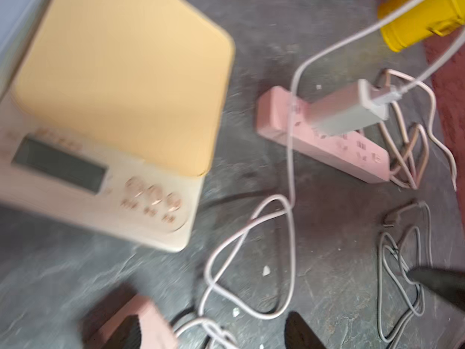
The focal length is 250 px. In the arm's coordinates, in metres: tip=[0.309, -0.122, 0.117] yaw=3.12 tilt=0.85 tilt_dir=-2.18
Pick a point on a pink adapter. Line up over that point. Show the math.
Pink adapter: pixel (155, 333)
Going straight down, the gripper lands at: (134, 284)
Gap right in the picture ≈ 0.009 m
Gap up in the picture ≈ -0.026 m
Picture right, in the arm's axes = (cos(yaw), sin(yaw)) = (cos(3.12), sin(3.12)) = (-1.000, 0.022)
Picture up, in the arm's axes = (-sin(yaw), cos(yaw)) = (-0.022, -1.000)
Move = gap right × picture right + gap up × picture up = 0.009 × (-1.000, 0.022) + (-0.026) × (-0.022, -1.000) = (-0.008, 0.026) m
New position = tip + move = (0.309, -0.122) + (-0.008, 0.026) = (0.301, -0.096) m
Length of the move = √((-0.008)² + 0.026²) = 0.027 m
Already lined up (within 0.02 m)? 0.027 ≥ 0.02, so no
